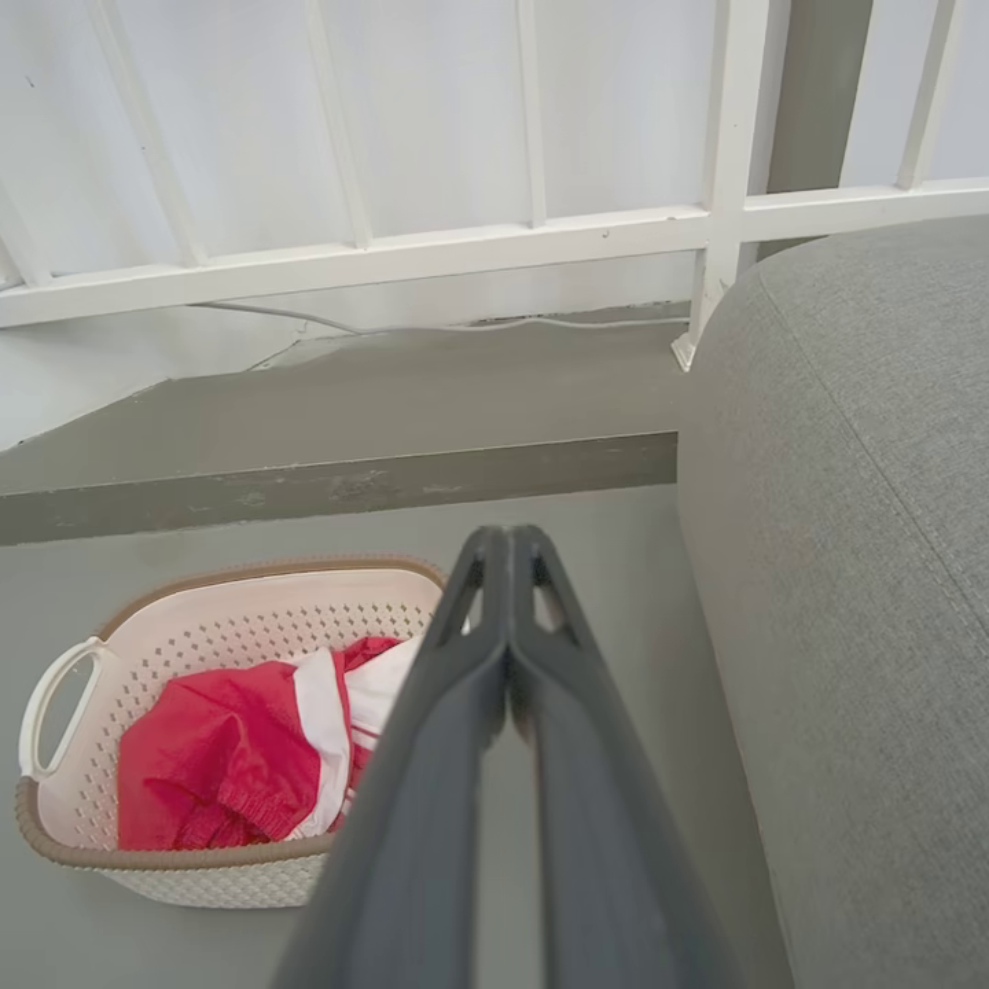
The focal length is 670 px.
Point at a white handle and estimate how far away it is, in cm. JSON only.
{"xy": [89, 650], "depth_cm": 49.0}
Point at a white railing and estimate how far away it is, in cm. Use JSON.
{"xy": [731, 221], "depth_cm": 74.1}
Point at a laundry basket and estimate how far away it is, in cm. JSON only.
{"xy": [247, 616], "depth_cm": 56.2}
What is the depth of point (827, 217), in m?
0.735
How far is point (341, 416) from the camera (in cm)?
84.2
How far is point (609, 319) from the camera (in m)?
0.970
